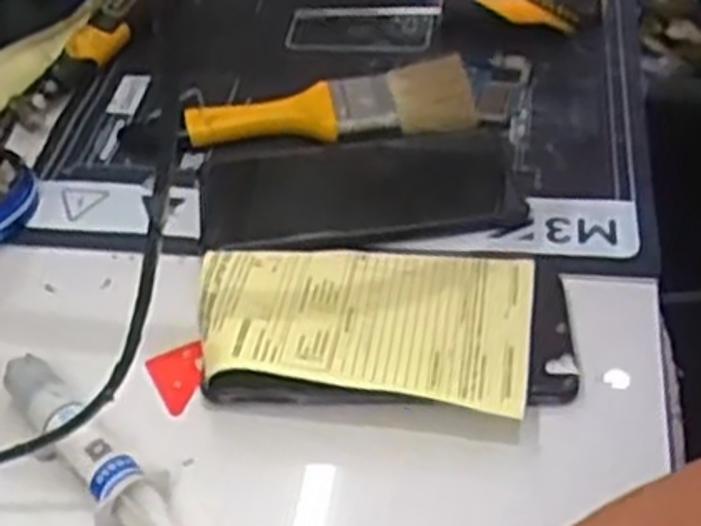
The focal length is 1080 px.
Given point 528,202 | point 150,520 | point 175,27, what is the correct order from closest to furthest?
point 150,520 → point 528,202 → point 175,27

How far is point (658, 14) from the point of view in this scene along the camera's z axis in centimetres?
147.1

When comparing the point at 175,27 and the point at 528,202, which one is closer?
the point at 528,202

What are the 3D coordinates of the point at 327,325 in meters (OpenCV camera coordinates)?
(-0.010, 0.027, 0.475)

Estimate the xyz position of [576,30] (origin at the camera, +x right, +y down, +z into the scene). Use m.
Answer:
(0.139, -0.143, 0.666)

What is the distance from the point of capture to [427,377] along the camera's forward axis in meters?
0.456

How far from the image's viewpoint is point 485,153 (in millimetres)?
594

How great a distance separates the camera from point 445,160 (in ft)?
1.951

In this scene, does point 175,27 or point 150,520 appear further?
point 175,27

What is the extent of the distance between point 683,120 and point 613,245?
0.801 metres

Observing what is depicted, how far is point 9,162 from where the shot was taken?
590mm

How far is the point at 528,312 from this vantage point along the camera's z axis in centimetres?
48.8

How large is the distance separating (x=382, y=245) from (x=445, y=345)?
82mm

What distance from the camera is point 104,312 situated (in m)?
0.528

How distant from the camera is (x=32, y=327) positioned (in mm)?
524

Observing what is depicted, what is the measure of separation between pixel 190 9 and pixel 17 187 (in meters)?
0.217

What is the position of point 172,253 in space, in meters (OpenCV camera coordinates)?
(-0.092, -0.005, 0.557)

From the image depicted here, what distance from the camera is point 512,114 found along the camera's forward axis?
0.614 m

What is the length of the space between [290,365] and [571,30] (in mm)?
328

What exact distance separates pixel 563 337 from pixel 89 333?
0.223m

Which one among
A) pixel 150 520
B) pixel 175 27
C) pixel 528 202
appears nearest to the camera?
pixel 150 520

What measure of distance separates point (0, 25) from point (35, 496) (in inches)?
16.60
